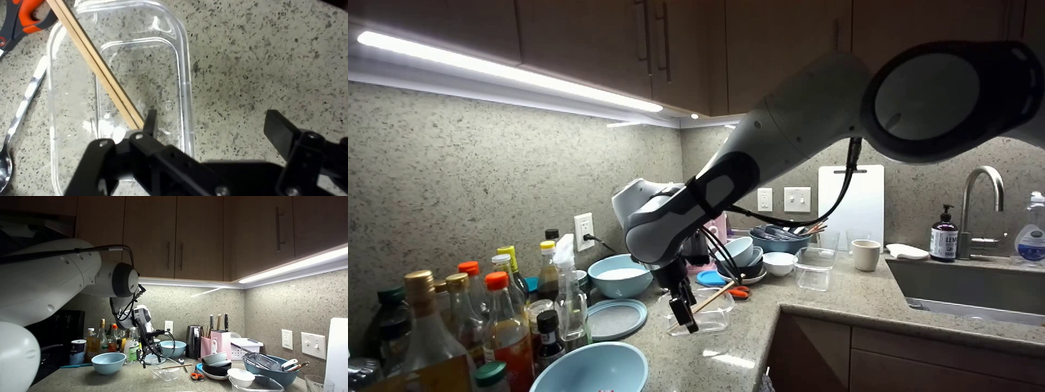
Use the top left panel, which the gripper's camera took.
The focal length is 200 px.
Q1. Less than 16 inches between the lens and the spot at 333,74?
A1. Yes

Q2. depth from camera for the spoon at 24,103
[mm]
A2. 243

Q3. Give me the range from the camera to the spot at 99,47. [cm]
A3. 23.6

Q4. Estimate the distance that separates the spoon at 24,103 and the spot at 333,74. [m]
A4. 0.349

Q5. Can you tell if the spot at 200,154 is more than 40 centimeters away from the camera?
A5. No

